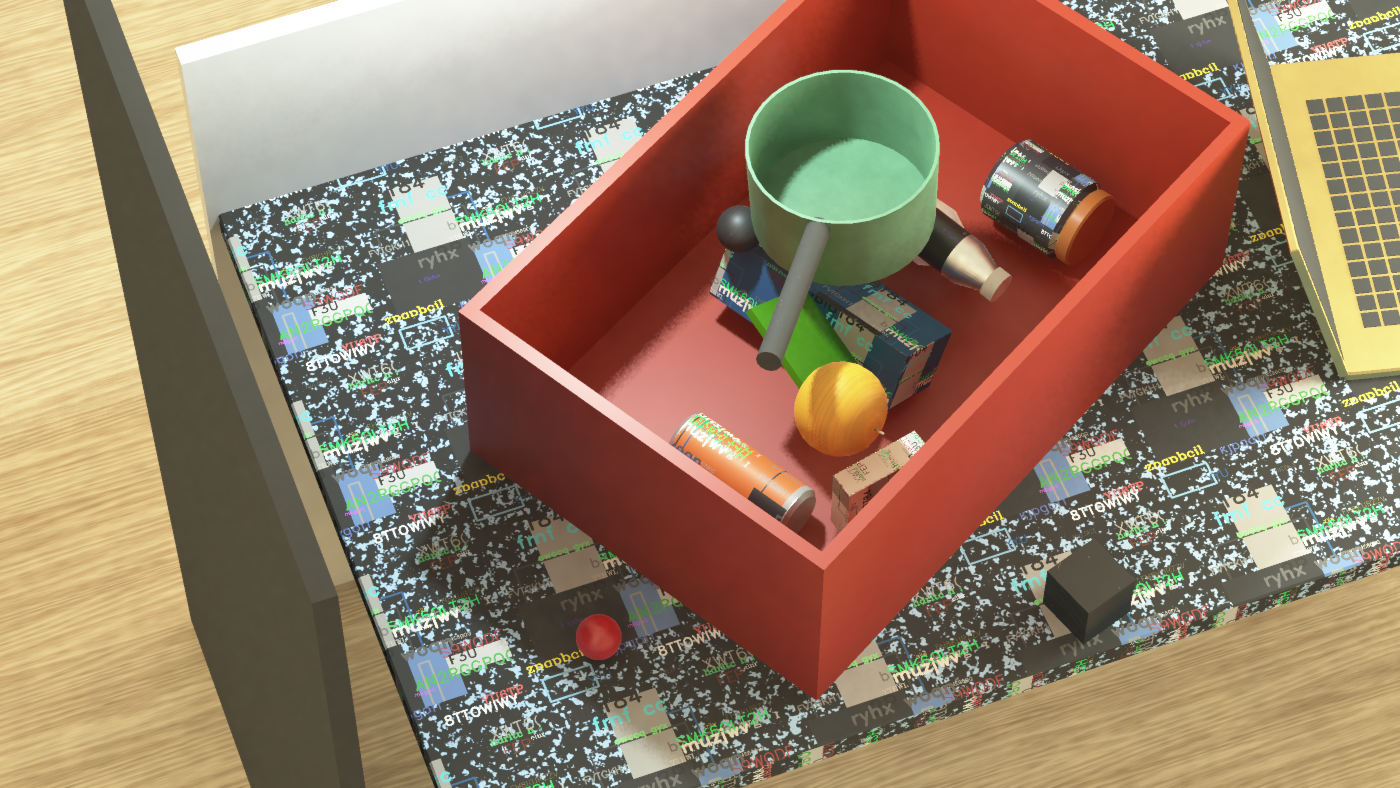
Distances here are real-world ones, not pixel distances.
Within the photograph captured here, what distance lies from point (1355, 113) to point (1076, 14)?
0.355 metres

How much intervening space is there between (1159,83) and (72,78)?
5.400 feet

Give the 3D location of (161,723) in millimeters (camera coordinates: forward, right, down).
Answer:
(4237, -573, 351)

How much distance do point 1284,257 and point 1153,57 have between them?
0.258 meters

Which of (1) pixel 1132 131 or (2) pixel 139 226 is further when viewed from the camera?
(1) pixel 1132 131

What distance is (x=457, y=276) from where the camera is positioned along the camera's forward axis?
368.2cm

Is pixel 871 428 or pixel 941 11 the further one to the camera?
pixel 941 11

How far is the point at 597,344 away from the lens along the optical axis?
3638mm

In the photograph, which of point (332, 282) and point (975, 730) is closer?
point (332, 282)

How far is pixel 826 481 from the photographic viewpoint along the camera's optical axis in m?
3.557

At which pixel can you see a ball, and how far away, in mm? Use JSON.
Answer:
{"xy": [737, 229], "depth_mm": 3550}

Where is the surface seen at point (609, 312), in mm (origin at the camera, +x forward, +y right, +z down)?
(3623, -82, -74)

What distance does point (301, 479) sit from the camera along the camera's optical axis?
4.136 meters

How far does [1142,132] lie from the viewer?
142.14 inches

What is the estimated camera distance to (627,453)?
335.7 cm

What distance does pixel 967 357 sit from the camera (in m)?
3.631

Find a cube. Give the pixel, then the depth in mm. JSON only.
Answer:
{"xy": [1088, 591], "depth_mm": 3436}

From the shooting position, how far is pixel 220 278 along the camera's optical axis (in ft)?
12.475

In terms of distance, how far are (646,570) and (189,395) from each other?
42.9cm
